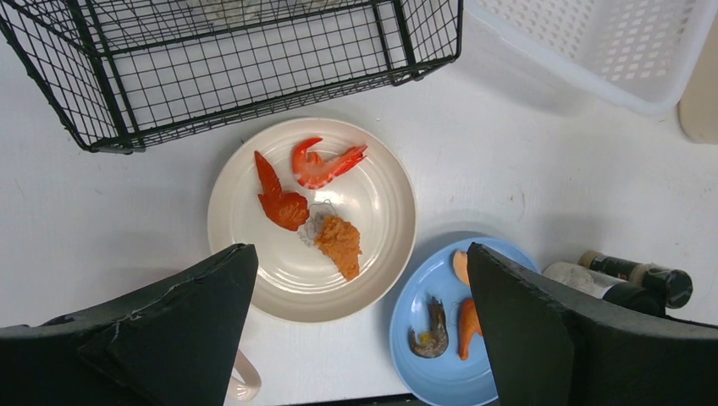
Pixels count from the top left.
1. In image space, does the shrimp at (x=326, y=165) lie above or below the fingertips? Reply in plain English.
In the image, the shrimp at (x=326, y=165) is above the fingertips.
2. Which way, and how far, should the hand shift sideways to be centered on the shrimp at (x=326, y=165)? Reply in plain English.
The side-to-side move that centers the gripper on the shrimp at (x=326, y=165) is 1.4 inches to the left.
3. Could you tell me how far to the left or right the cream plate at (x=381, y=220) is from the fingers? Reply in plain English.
Relative to the jaws, the side-to-side position of the cream plate at (x=381, y=220) is 0.7 inches to the right.
